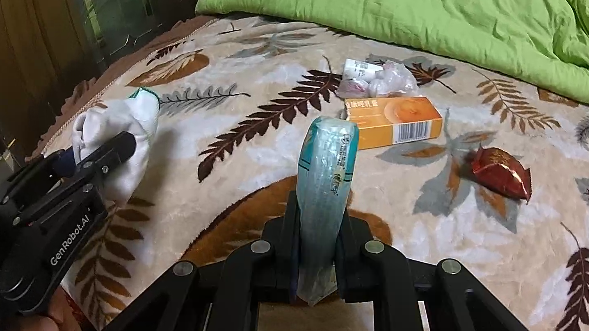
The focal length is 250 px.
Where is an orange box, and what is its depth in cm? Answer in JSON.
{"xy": [394, 122], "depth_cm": 23.2}
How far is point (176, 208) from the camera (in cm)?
18.5
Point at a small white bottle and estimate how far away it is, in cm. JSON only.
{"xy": [359, 69], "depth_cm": 29.7}
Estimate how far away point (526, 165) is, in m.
0.20
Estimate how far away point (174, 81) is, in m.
0.36
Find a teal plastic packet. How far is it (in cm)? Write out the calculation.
Pixel: (326, 177)
Opposite edges: (298, 207), (343, 214)
Apparent span = sqrt((343 - 298)^2 + (214 - 207)^2) = 46 px
Physical span ≈ 1.7 cm
Distance from the camera = focal length * physical span / apparent span = 250 * 1.7 / 46 = 9.2 cm
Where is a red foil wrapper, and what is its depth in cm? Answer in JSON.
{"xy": [501, 173], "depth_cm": 17.6}
